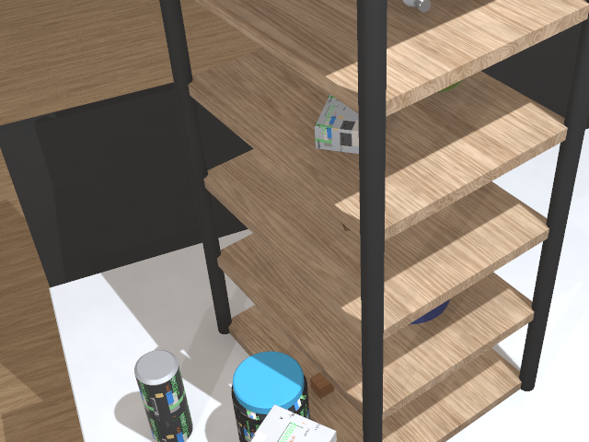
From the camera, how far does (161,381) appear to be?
101.5cm

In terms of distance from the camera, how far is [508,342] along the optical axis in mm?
1196

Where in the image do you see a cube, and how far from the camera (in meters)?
(321, 385), 1.115 meters

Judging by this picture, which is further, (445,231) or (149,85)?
(149,85)

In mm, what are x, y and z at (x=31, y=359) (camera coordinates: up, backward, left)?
(-340, -2127, 646)

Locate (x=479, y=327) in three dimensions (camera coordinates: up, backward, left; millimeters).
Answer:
(-126, -1025, -220)

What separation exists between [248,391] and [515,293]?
1.151ft

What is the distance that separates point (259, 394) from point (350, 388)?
4.04 inches

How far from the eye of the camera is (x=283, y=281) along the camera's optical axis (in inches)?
43.37

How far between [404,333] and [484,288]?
0.125 metres

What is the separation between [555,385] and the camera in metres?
1.137

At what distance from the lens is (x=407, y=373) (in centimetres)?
98.0

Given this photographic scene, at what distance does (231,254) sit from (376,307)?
37.7cm

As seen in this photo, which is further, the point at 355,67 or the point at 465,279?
the point at 465,279

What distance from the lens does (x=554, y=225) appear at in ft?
3.087

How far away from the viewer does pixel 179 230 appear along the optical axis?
1.566 m

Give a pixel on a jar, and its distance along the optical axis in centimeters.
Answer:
(267, 389), 97.7 centimeters

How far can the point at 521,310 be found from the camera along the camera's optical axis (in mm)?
1040

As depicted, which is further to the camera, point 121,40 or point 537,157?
point 121,40
